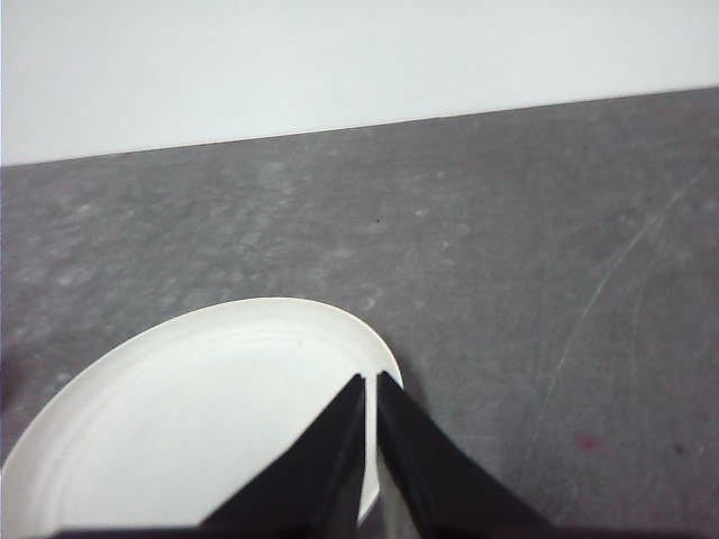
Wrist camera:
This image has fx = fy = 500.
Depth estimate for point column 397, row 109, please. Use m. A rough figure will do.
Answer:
0.69 meters
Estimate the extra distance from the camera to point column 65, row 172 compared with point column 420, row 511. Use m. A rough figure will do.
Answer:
0.68 meters
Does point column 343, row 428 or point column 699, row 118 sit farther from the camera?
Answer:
point column 699, row 118
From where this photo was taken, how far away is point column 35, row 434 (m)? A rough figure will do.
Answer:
0.27 meters
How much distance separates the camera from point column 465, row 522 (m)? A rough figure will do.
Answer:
0.07 meters
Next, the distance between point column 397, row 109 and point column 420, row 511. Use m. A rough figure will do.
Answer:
0.67 meters
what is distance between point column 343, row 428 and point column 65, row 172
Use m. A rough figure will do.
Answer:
0.81 meters
